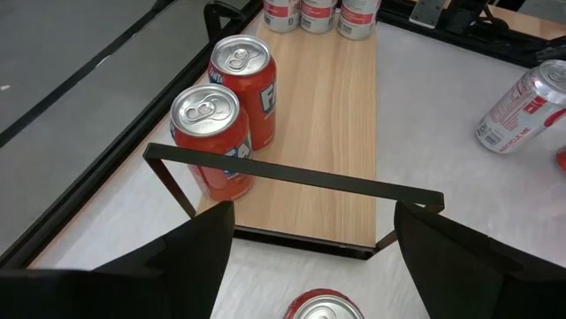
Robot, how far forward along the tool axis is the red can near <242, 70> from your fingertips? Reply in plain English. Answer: 16.5 cm ahead.
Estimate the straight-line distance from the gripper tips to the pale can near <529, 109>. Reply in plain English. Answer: The gap is 37.9 cm.
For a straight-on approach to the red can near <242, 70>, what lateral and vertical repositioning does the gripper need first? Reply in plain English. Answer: Move 4.8 cm to the left and 4.6 cm up.
